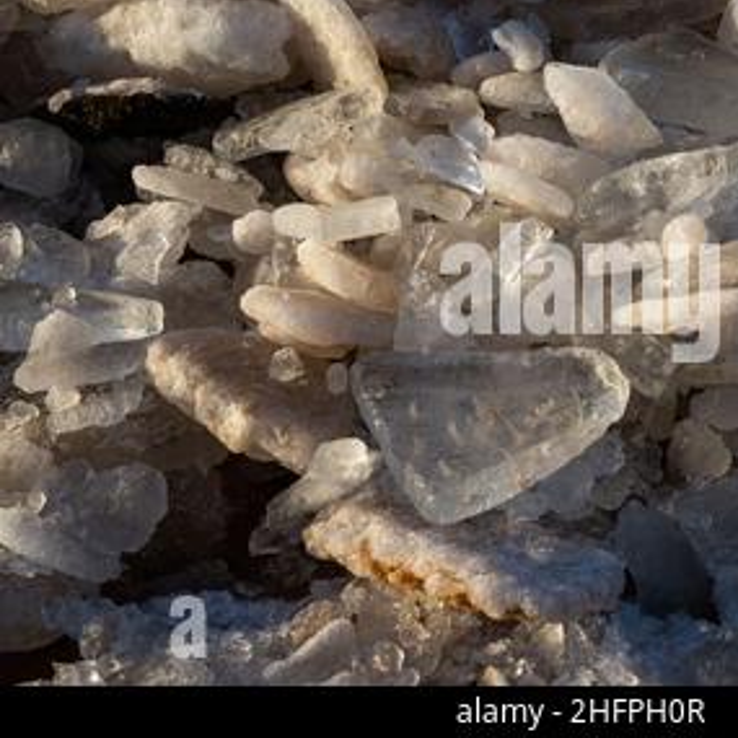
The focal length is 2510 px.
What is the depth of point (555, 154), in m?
1.677
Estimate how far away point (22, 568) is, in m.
1.583
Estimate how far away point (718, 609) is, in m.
1.573
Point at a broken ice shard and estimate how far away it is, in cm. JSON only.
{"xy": [485, 420], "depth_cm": 159.0}
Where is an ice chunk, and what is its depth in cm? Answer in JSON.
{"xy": [469, 563], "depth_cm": 153.5}
